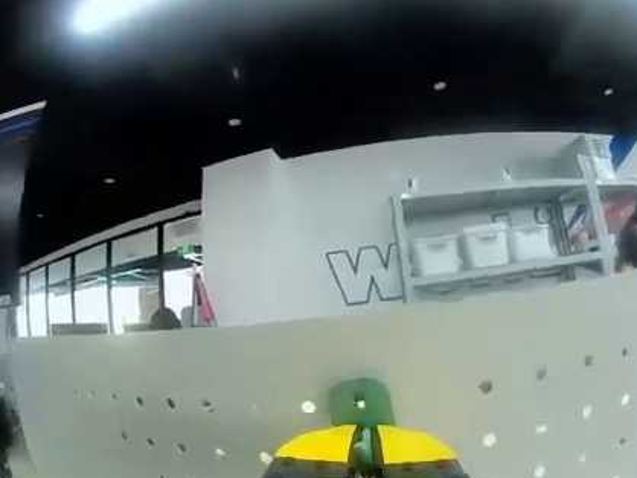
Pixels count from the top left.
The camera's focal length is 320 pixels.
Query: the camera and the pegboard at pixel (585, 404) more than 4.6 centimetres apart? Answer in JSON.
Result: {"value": true}
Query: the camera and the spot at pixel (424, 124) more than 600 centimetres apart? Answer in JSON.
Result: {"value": false}
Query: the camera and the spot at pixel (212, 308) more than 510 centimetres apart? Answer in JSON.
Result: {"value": false}
